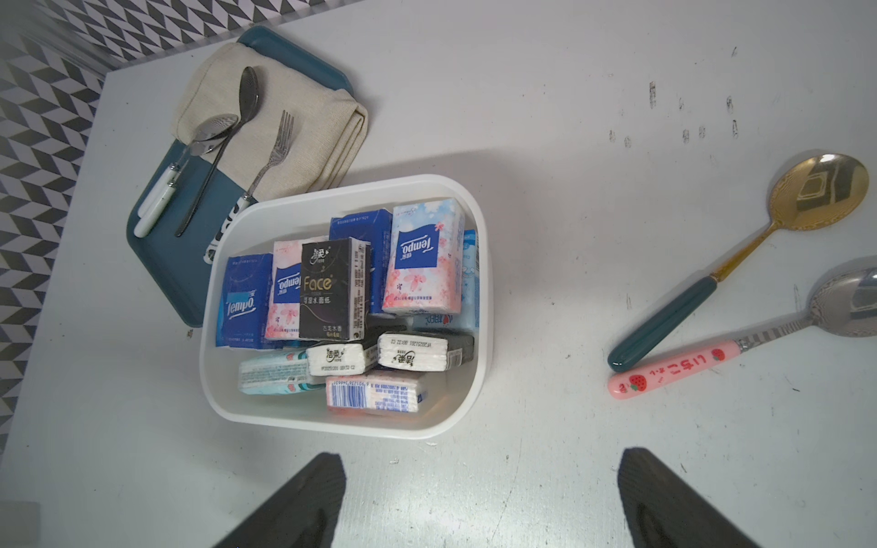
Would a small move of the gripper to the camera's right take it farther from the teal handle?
no
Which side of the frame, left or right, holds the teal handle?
right
